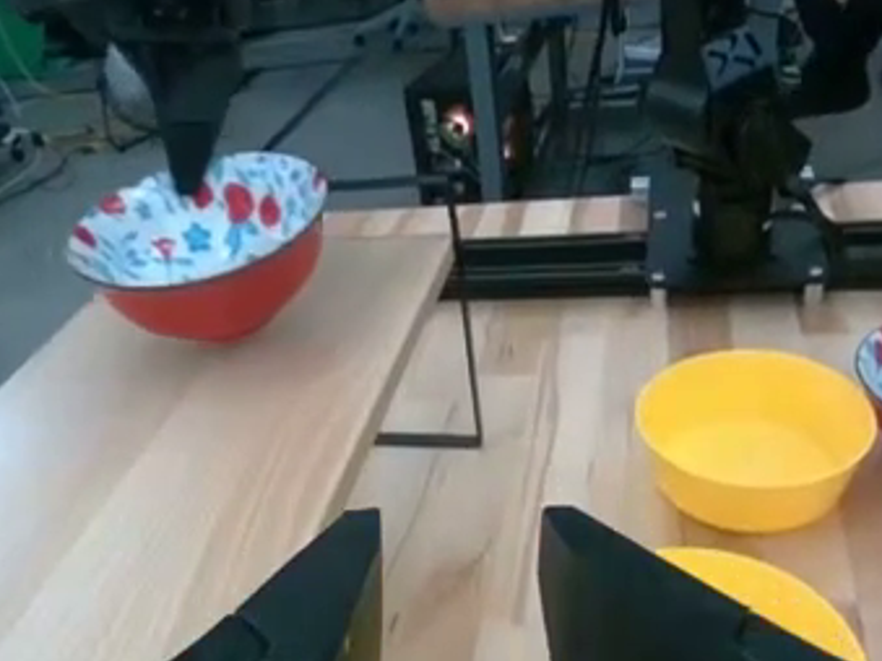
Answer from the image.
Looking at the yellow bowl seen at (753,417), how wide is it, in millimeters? 114 mm
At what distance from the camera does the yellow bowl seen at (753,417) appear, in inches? 19.5 in
